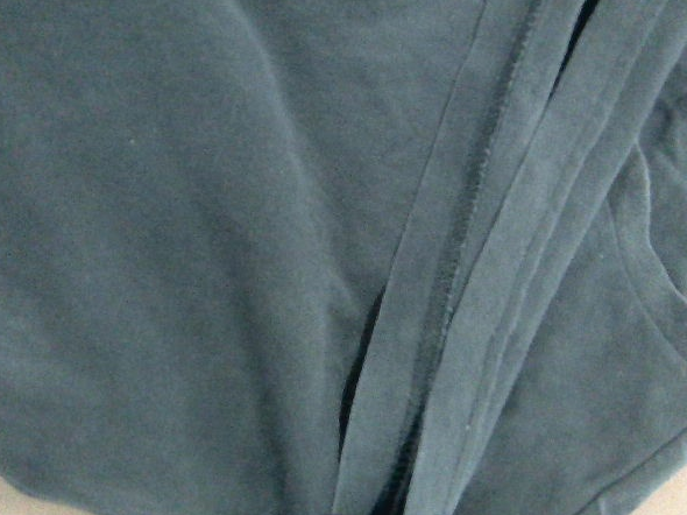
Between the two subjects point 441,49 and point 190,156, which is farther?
point 441,49

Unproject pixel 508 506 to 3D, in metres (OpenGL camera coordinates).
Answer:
(0.055, -0.084, -0.181)

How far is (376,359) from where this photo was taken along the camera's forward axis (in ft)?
0.56

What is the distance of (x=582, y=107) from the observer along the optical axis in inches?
7.51

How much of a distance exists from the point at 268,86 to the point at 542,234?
0.10 m

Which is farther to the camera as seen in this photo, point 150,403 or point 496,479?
point 496,479

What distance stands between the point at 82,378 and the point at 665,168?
8.36 inches

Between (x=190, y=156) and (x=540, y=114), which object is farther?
(x=540, y=114)

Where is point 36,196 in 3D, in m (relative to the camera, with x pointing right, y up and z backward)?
(-0.090, 0.018, -0.157)

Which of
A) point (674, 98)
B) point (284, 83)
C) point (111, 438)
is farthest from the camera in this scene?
point (674, 98)

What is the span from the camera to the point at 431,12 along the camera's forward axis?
18.9 cm

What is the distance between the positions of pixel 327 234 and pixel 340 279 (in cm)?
1.5

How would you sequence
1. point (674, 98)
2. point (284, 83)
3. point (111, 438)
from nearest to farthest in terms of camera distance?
point (111, 438) → point (284, 83) → point (674, 98)

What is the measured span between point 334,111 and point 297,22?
3.2cm

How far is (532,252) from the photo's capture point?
0.583ft

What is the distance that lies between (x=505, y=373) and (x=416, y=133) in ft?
0.28

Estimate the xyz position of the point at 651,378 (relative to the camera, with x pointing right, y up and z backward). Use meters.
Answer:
(0.109, -0.043, -0.190)

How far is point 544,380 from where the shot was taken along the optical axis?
18.7 cm

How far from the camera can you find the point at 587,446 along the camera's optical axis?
185 mm

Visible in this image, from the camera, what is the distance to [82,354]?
15.5 centimetres

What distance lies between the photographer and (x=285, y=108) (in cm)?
17.4

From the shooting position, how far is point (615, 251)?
0.20 metres

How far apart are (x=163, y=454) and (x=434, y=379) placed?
0.08 metres
